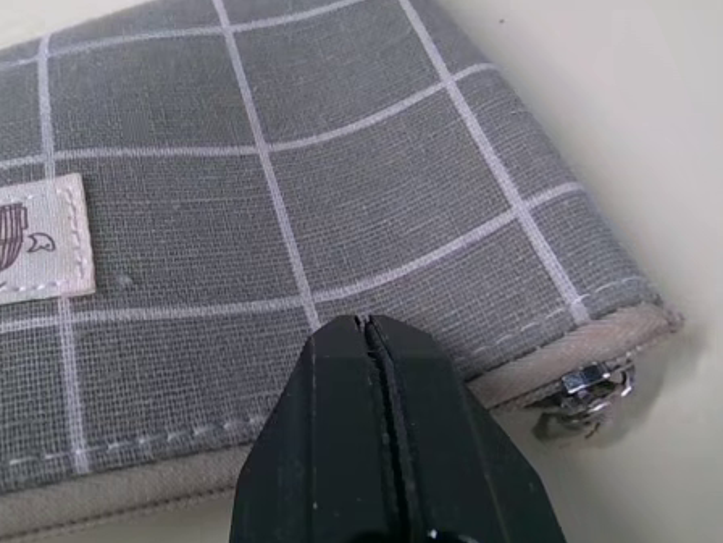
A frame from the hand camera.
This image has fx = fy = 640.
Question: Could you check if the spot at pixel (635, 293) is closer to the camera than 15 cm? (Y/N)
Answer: Y

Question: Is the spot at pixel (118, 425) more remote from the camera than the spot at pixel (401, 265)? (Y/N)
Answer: N

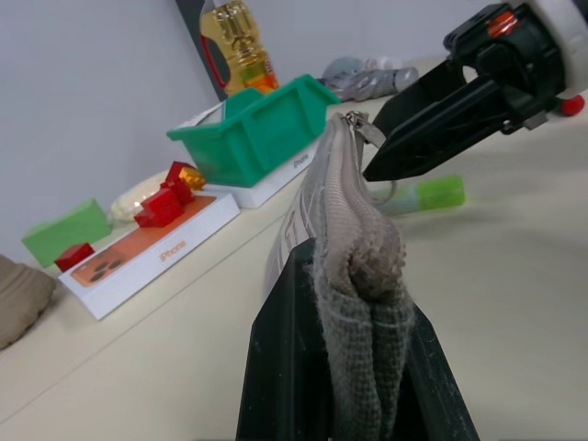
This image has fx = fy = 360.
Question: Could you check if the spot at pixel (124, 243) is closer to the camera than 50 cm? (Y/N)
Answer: Y

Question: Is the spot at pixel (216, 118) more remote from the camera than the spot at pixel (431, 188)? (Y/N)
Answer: Y

